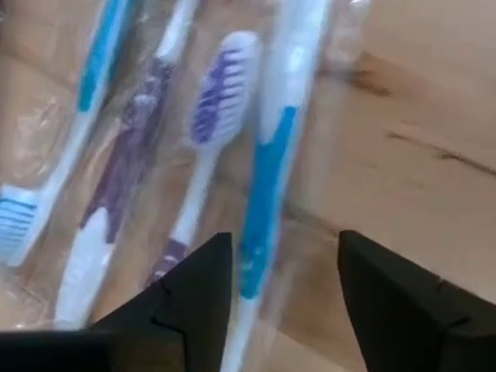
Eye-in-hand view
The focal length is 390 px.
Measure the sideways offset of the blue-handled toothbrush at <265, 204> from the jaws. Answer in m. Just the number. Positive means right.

-0.008

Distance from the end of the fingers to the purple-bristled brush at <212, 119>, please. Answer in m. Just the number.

0.041

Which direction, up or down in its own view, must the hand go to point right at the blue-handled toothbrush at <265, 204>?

up

